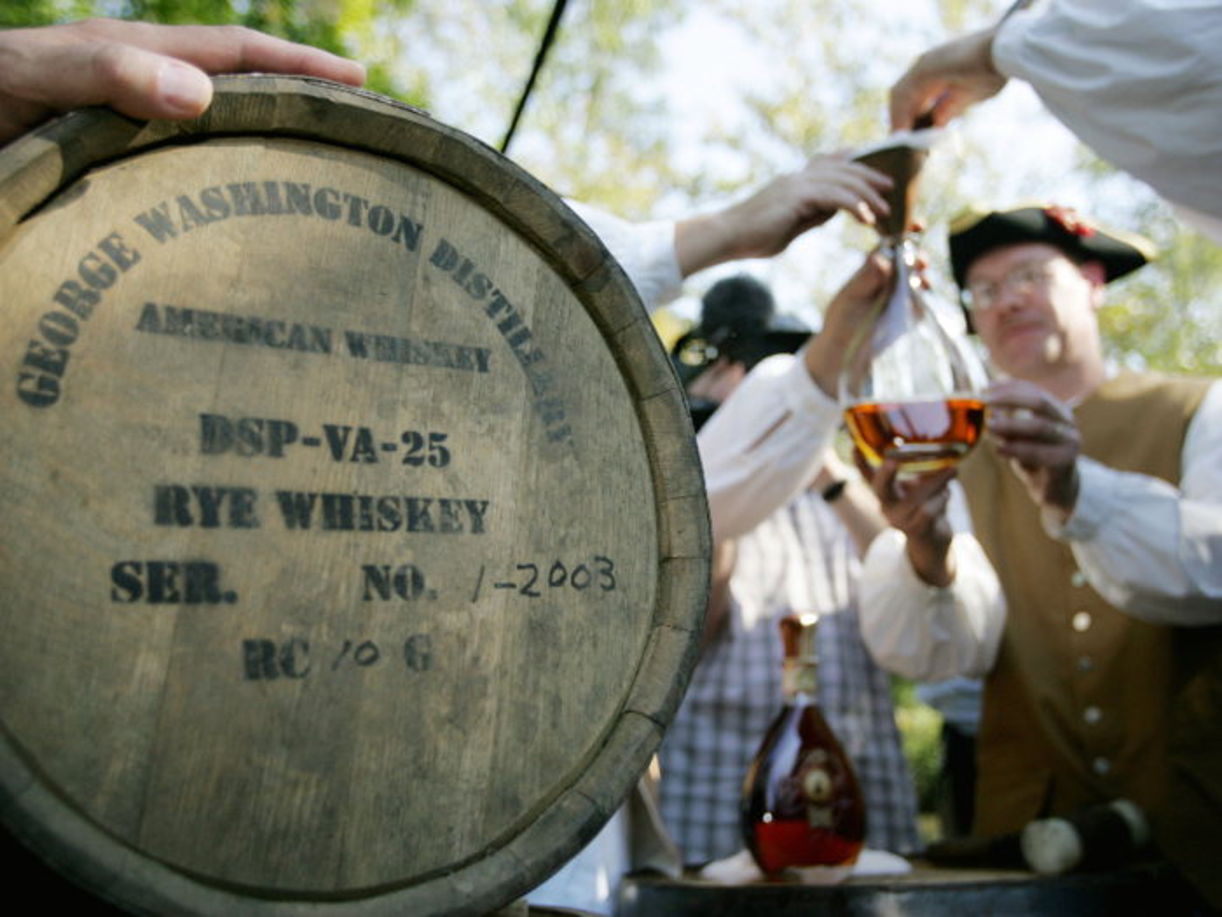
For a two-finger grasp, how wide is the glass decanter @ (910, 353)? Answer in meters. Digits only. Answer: 0.13
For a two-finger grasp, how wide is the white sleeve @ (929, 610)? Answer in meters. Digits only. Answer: 0.19
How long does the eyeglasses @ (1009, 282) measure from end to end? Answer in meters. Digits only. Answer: 0.14
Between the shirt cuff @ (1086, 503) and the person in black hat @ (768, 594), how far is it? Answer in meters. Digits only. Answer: 0.58
